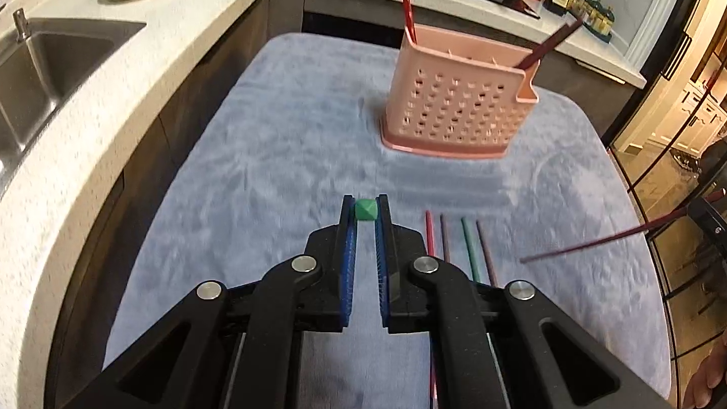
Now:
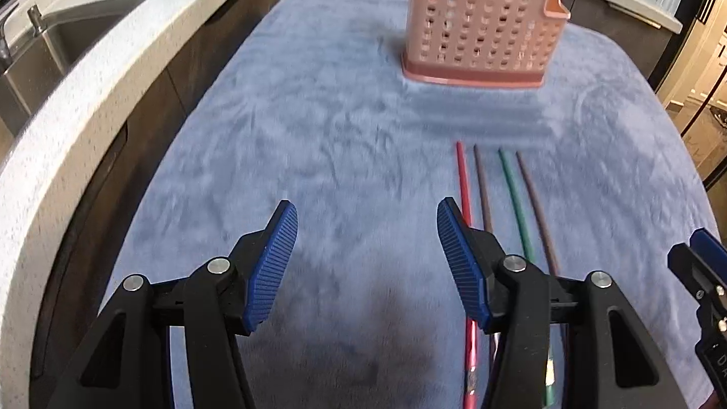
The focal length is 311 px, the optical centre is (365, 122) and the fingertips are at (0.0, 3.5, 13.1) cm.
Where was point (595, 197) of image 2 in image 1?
[542, 259]
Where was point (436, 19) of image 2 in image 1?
[419, 101]
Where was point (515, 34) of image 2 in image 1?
[487, 116]
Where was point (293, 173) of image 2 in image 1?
[285, 234]
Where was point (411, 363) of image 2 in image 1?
[389, 392]
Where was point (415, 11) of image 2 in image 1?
[400, 91]
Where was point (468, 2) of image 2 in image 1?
[449, 89]
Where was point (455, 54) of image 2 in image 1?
[431, 130]
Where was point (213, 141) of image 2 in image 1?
[209, 196]
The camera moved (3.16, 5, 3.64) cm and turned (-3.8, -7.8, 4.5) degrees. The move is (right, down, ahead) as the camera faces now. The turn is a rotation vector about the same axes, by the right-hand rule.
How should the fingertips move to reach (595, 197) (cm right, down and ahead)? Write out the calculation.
In image 1: (542, 259)
Lens distortion: too large to triangulate
Depth ≈ 23.9 cm
Right of the camera ≈ 22.8 cm
Down from the camera ≈ 7.4 cm
From the fingertips = (right, down, depth) - fingertips = (22.8, 7.4, 23.9) - (0.0, 3.5, 13.1) = (22.8, 3.9, 10.8) cm
Between the fingers? no
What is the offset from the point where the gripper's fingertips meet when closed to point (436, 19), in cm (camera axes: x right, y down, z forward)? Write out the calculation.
In image 1: (419, 101)
Lens distortion: too large to triangulate
Depth ≈ 29.4 cm
Right of the camera ≈ 7.2 cm
Down from the camera ≈ -10.3 cm
From the fingertips = (right, down, depth) - fingertips = (7.2, -10.3, 29.4) - (0.0, 3.5, 13.1) = (7.2, -13.8, 16.3) cm
Between the fingers? no
